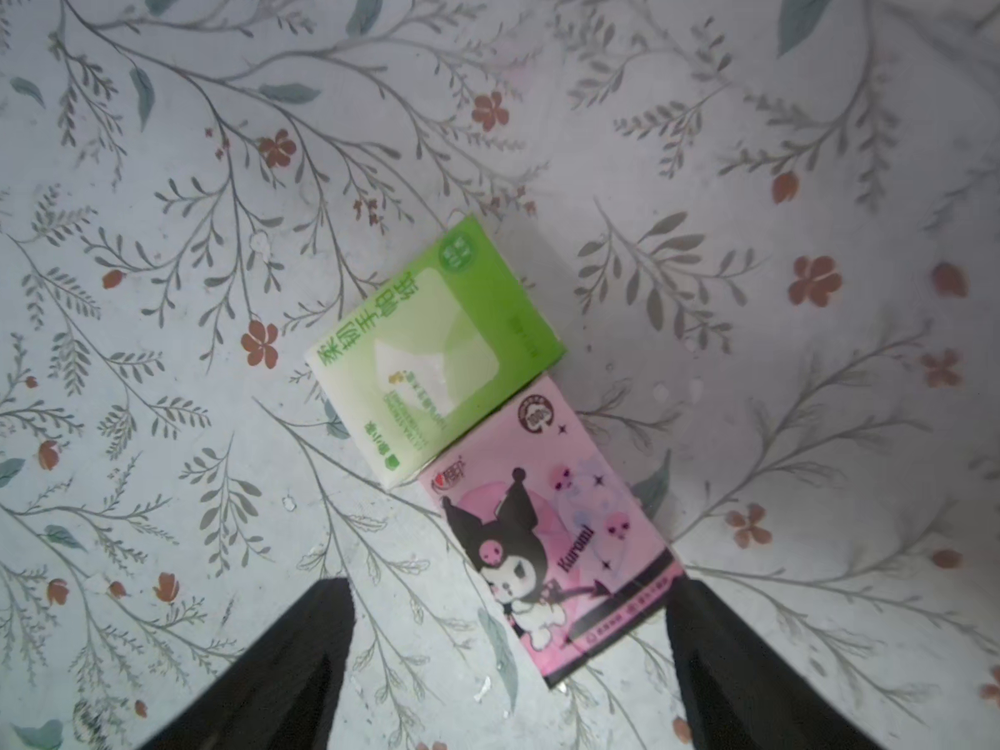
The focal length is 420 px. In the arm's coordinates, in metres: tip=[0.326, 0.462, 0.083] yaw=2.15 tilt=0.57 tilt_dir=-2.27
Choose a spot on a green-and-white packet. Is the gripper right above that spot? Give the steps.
Green-and-white packet: pixel (432, 350)
Where the gripper would land: (530, 555)
Gap right in the picture ≈ -0.031 m
Gap up in the picture ≈ 0.059 m
Picture right, in the arm's axes = (cos(yaw), sin(yaw)) = (cos(2.15), sin(2.15)) = (-0.547, 0.837)
Picture up, in the arm's axes = (-sin(yaw), cos(yaw)) = (-0.837, -0.547)
Move = gap right × picture right + gap up × picture up = -0.031 × (-0.547, 0.837) + 0.059 × (-0.837, -0.547) = (-0.032, -0.058) m
Target = tip + move = (0.326, 0.462) + (-0.032, -0.058) = (0.294, 0.404) m
Distance to move = √((-0.032)² + (-0.058)²) = 0.066 m
Lined up (within 0.02 m)? 0.066 ≥ 0.02, so no
